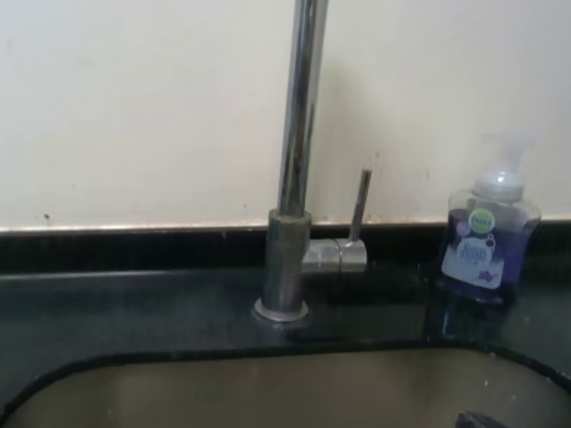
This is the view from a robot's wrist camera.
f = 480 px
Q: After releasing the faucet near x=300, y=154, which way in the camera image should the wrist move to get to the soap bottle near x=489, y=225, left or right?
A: Right.
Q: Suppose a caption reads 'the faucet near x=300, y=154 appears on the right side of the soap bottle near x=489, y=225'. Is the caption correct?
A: No.
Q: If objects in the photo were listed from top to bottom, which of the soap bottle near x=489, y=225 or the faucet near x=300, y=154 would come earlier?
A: The faucet.
